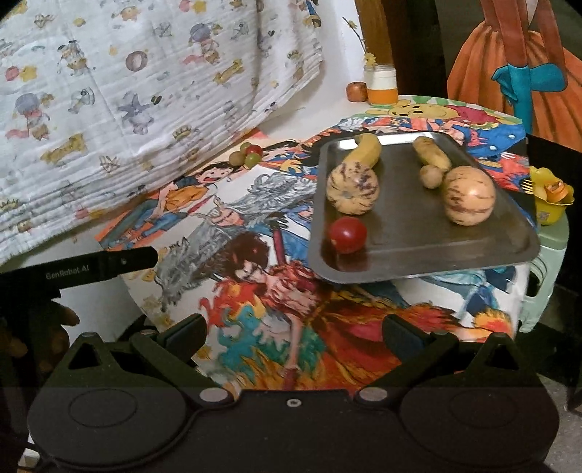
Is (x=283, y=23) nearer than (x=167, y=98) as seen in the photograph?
No

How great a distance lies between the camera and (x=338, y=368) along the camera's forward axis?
15.0 centimetres

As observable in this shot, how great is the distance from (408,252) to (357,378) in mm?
111

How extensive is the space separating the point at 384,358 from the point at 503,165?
31.9 cm

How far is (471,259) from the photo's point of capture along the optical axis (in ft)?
0.570

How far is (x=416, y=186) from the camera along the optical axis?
0.909ft

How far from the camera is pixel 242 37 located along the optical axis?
378mm

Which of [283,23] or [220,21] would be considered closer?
[220,21]

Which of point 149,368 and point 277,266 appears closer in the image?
point 149,368

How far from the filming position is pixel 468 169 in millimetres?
191

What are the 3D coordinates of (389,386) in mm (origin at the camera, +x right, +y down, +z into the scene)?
(23, 33, 57)

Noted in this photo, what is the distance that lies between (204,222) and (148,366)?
262mm

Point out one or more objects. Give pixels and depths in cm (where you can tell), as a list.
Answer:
- yellow cup [549, 198]
- orange fruit [356, 91]: 61.6 cm
- red tomato [347, 233]: 20.7 cm
- steel tray [454, 240]: 20.2 cm
- patterned white sheet [127, 90]: 29.4 cm
- small brown fruit [430, 176]: 25.5 cm

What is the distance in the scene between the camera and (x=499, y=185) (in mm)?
241

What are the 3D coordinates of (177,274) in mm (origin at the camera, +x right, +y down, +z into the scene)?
(-108, 22, 238)

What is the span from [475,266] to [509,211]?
0.090 m

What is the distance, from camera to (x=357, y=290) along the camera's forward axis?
0.634 feet

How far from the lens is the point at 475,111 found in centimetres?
45.4
